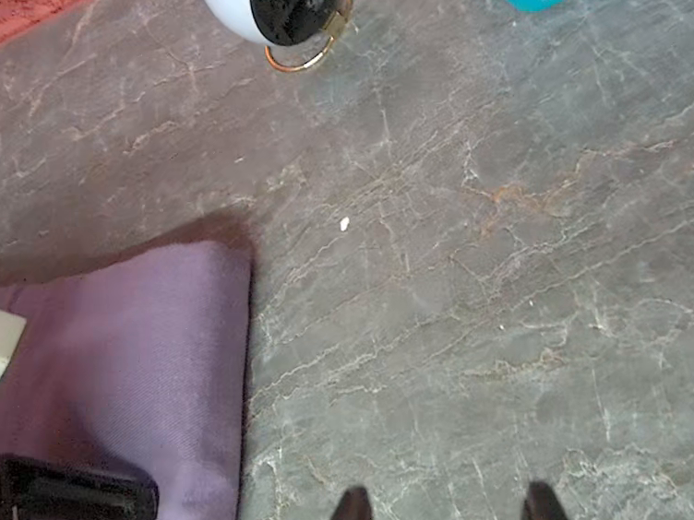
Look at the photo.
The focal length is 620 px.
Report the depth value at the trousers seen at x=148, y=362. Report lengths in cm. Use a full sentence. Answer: In this image, the depth of the trousers seen at x=148, y=362 is roughly 38.5 centimeters.
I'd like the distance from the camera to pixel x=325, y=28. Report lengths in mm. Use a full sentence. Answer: The distance from the camera to pixel x=325, y=28 is 415 millimeters.
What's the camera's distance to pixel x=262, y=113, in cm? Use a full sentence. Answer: Pixel x=262, y=113 sits 42.7 centimeters from the camera.
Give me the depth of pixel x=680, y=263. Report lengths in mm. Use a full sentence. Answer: The estimated depth of pixel x=680, y=263 from the camera is 270 millimeters.
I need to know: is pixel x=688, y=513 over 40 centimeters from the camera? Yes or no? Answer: No
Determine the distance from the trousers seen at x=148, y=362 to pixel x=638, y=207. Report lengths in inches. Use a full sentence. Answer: The real-world distance between the trousers seen at x=148, y=362 and pixel x=638, y=207 is approximately 11.1 inches.
